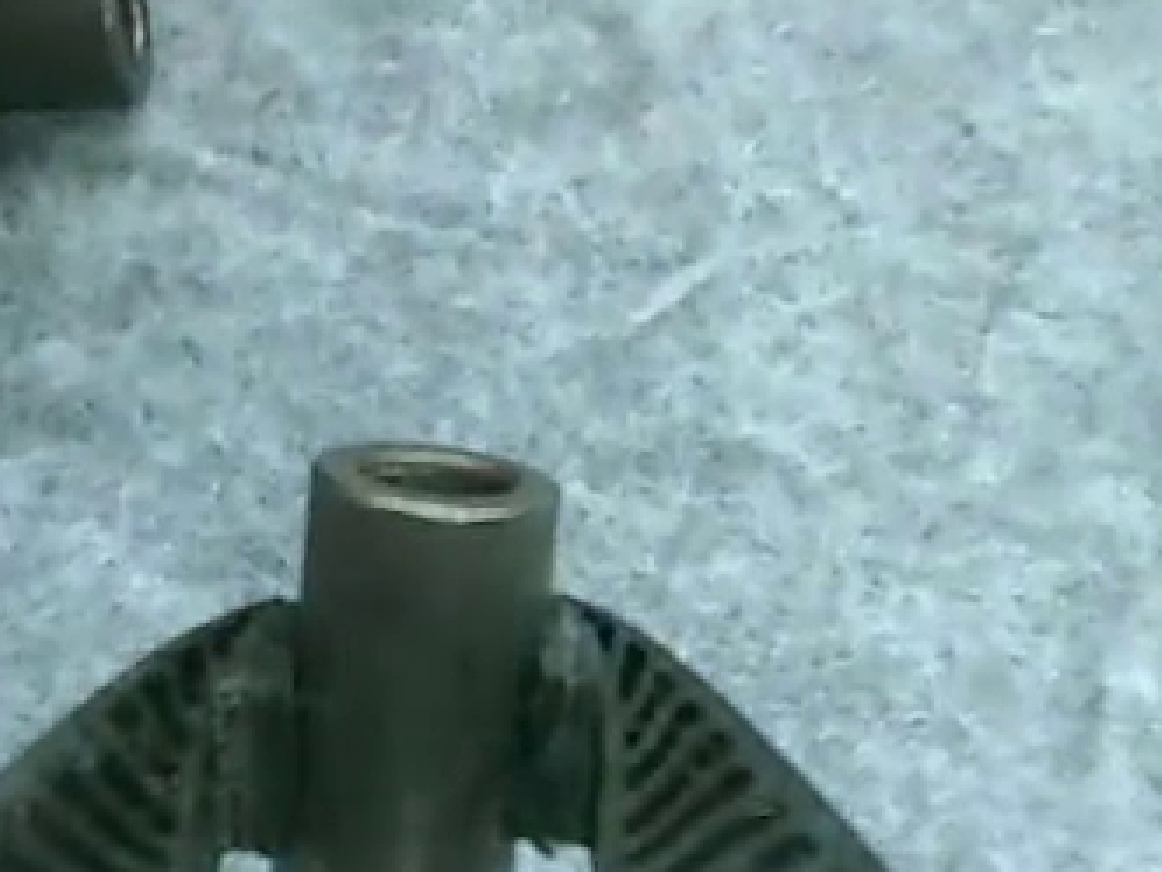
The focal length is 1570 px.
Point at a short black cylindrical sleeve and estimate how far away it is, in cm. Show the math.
Pixel: (407, 712)
Edges: (303, 699), (526, 720)
Size in pixels = sqrt((526 - 303)^2 + (720 - 699)^2) = 224 px
Real size ≈ 1.6 cm
Distance = focal length * real size / size in pixels = 1570 * 1.6 / 224 = 11.2 cm
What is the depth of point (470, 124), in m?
0.162
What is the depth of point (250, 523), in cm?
15.4
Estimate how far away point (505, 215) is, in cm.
16.0
